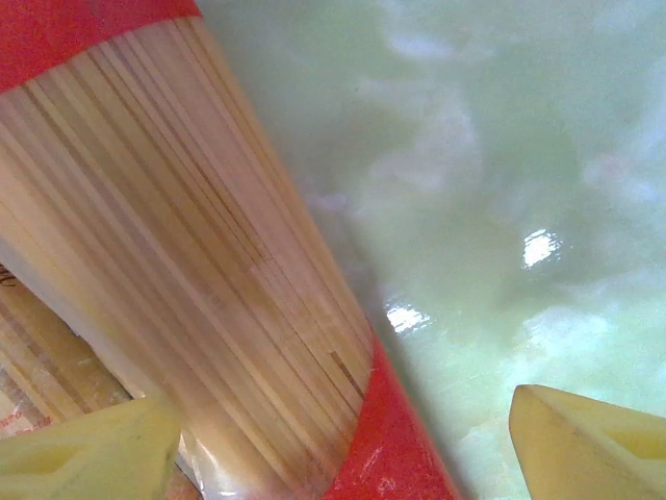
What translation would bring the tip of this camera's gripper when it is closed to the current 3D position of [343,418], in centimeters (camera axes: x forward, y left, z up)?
(1.0, 0.0, -0.6)

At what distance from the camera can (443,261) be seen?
0.115 metres

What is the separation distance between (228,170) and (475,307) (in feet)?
0.257

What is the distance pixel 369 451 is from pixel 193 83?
10.1cm

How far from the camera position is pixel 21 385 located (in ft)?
0.357

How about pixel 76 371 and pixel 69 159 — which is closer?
pixel 69 159

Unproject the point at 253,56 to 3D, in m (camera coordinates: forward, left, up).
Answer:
(0.105, 0.021, 0.050)

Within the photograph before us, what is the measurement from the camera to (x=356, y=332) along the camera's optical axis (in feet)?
0.360

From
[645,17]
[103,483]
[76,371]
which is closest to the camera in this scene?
[103,483]

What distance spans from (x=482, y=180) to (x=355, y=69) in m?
0.044

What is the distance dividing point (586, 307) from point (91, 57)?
0.137 meters

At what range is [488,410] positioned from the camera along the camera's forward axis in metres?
0.128

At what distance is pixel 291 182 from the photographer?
0.110m

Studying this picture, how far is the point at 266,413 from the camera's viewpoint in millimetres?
95

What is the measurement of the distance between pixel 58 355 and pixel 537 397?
124 millimetres

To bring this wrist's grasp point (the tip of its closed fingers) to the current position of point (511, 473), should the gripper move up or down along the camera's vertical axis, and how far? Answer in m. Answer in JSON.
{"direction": "down", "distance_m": 0.038}

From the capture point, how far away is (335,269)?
0.369ft

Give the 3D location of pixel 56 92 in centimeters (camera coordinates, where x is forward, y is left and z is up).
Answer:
(8.0, 5.6, 3.2)

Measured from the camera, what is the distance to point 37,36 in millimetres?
79

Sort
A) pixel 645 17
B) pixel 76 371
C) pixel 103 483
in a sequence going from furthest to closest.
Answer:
pixel 76 371
pixel 645 17
pixel 103 483

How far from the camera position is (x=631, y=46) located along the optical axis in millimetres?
93

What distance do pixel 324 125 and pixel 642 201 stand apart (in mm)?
85

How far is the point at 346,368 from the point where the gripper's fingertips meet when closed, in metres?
0.014

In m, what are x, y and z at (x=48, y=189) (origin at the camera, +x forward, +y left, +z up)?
(0.081, 0.058, 0.013)

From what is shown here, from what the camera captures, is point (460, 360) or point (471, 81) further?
point (460, 360)

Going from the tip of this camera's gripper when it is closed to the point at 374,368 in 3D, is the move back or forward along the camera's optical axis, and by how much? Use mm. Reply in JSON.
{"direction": "forward", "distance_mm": 18}

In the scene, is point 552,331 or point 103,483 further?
point 552,331
